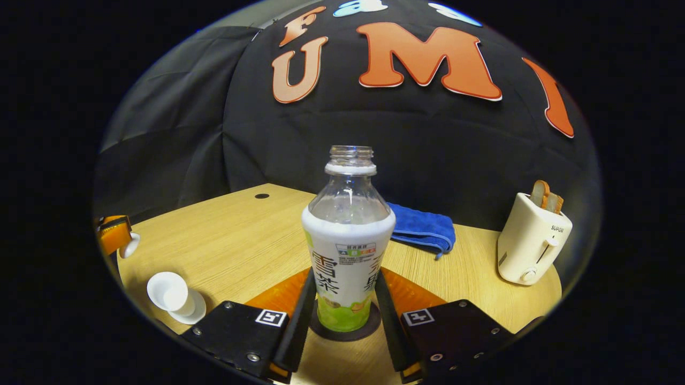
Query: Camera distance of the surface at (286,122)?
Result: ~21.4 inches.
Query: What's the camera depth reading for the bench at (235,240)?
Result: ~12.2 inches.
Query: What distance is the folded blue cloth at (423,227) from the camera at?
Result: ~12.9 inches.
Query: How far does the camera sit from the surface at (389,163)?
Result: ~16.8 inches.
Query: Is the surface at (325,195) or is the surface at (226,99) the farther one from the camera?
Result: The surface at (226,99).
Query: What depth does the camera see the surface at (246,112) at?
Result: ~25.2 inches.
Query: which is nearer, the surface at (326,179) or the surface at (352,140)
Result: The surface at (352,140).
